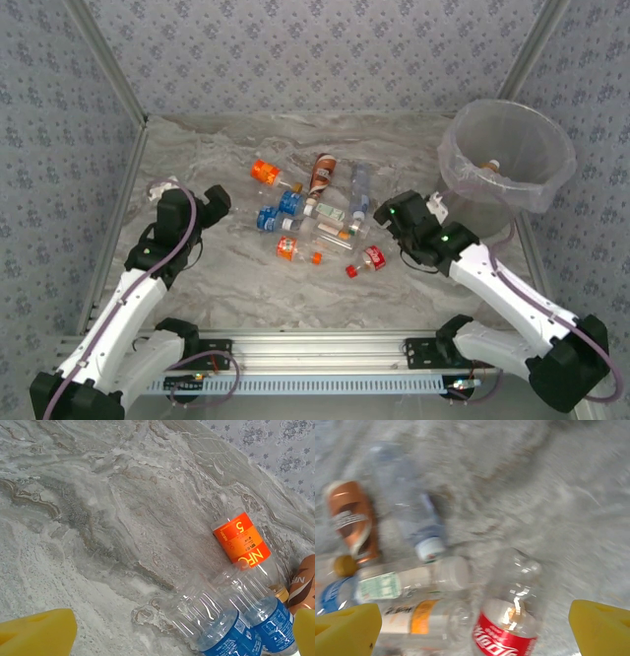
Ignoring sideways offset, the orange-label bottle at [243, 544] is ahead of the fingertips along the approach axis by 216 millimetres.
The left/right displacement of the orange-label bottle at [243, 544] relative to the tool tip is 87 millimetres right.
